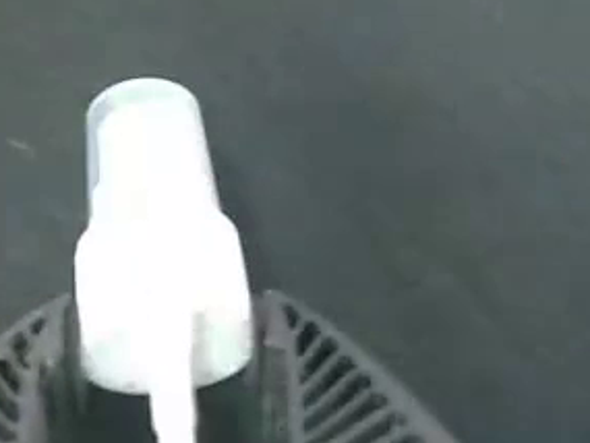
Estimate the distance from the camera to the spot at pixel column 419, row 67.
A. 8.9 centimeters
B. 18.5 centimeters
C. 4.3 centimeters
B. 18.5 centimeters
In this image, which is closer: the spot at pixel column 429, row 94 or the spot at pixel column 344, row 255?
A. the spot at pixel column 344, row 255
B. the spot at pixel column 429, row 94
A. the spot at pixel column 344, row 255
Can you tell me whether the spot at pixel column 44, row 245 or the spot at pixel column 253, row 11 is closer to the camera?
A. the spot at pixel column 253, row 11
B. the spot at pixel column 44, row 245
B. the spot at pixel column 44, row 245
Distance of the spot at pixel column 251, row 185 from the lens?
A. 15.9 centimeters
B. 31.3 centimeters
A. 15.9 centimeters
